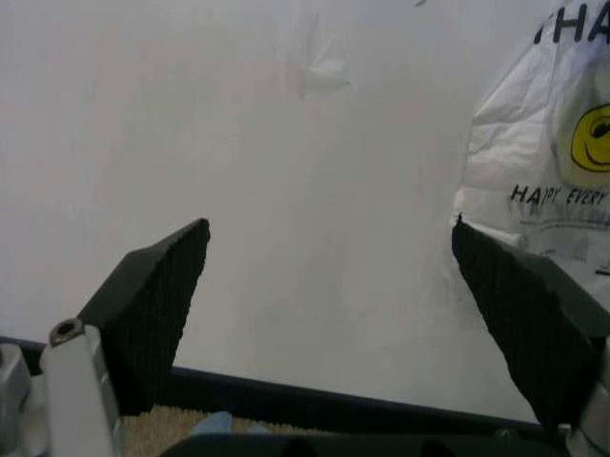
Determine whether the bag at column 553, row 143 is located at a distance greater than 0.2 metres from the camera.
A. Yes
B. No
A
the spot at pixel column 279, row 348 vs the spot at pixel column 529, row 172, which is further away
A. the spot at pixel column 529, row 172
B. the spot at pixel column 279, row 348
B
I need to know which of the spot at pixel column 444, row 106 and the spot at pixel column 556, row 339 is farther from the camera.
A. the spot at pixel column 444, row 106
B. the spot at pixel column 556, row 339
A
please estimate depth for the spot at pixel column 379, row 283
A. 0.415 metres
B. 0.829 metres
C. 0.587 metres
A
Tell me which of the spot at pixel column 464, row 182 and the spot at pixel column 61, row 396 sits nearer to the lens.
A. the spot at pixel column 464, row 182
B. the spot at pixel column 61, row 396
B
